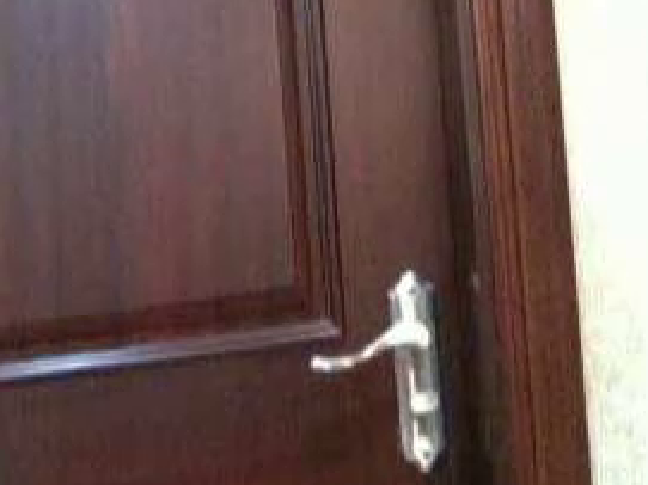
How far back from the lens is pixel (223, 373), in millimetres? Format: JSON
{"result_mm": 786}
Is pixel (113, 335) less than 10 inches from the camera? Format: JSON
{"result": false}
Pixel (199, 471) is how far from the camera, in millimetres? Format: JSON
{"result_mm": 774}
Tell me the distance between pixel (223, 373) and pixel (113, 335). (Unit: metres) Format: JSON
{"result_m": 0.119}
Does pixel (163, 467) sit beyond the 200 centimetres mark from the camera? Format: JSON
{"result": false}
